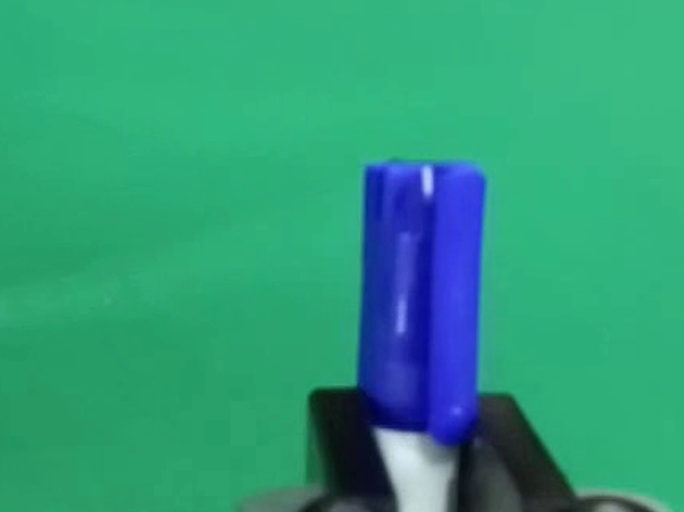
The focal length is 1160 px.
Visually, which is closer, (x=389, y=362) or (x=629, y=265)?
(x=389, y=362)

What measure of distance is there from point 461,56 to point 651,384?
0.576ft

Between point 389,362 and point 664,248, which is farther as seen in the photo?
point 664,248

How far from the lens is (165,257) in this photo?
0.407 m

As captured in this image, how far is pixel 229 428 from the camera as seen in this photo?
1.266 ft

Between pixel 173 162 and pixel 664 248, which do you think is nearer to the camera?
pixel 173 162

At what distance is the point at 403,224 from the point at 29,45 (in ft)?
0.977

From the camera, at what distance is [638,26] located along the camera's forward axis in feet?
2.223

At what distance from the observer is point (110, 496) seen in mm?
349

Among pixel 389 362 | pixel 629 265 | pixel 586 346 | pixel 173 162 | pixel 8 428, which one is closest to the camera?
pixel 389 362

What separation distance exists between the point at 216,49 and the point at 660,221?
0.809 ft

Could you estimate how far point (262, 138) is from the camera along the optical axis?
0.465 metres

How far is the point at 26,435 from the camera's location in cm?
34.3

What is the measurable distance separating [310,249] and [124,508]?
0.140 m

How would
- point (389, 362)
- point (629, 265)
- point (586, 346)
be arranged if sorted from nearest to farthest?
1. point (389, 362)
2. point (586, 346)
3. point (629, 265)

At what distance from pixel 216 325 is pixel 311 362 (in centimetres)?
3.9

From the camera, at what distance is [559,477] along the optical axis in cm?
14.4

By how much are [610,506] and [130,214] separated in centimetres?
29.7

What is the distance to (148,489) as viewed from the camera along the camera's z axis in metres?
0.357

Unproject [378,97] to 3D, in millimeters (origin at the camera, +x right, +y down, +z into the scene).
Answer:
(15, -69, 517)

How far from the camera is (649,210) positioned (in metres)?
0.594

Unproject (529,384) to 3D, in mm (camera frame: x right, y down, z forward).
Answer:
(75, 53, 484)

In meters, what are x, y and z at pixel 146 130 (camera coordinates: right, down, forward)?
(-0.073, -0.047, 0.433)
